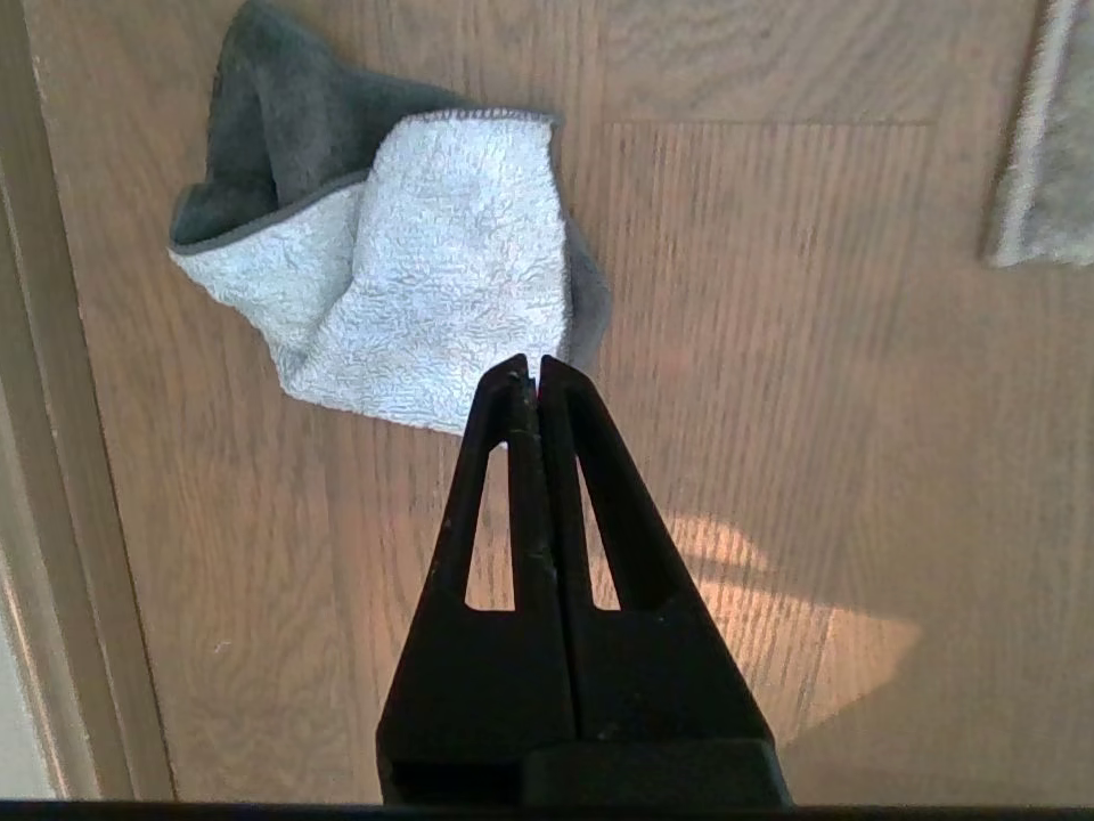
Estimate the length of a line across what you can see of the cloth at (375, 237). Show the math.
Actual size ≈ 17.5 cm
Edge pixels: (206, 170), (603, 329)
Size in pixels = √((603 − 206)² + (329 − 170)²) = 428 px
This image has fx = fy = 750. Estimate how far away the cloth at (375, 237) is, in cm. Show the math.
Distance = focal length × actual size / size in pixels = 750 × 17.5 / 428 = 30.7 cm
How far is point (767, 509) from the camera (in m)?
0.346
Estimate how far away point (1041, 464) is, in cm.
32.2
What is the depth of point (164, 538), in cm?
38.4
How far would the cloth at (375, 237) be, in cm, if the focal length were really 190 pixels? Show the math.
Distance = focal length × actual size / size in pixels = 190 × 17.5 / 428 = 7.8 cm
